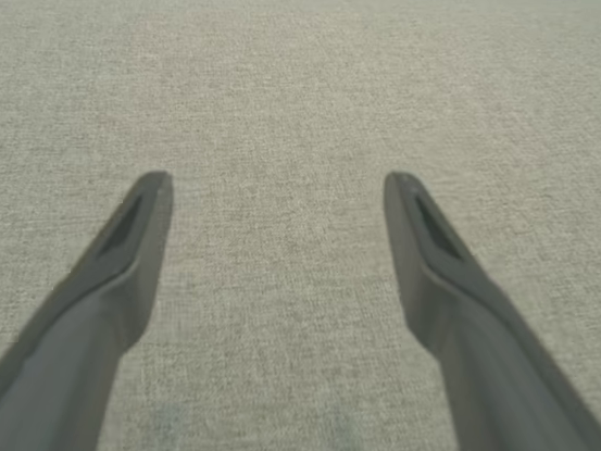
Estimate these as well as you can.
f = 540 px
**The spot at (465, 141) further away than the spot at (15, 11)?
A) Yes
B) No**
B

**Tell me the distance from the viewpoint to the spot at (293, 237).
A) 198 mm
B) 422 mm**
A

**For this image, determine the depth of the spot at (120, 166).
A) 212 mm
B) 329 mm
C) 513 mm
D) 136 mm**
A

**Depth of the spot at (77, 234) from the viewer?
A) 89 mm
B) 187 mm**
B

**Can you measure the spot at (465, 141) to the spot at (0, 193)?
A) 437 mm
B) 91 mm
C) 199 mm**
C

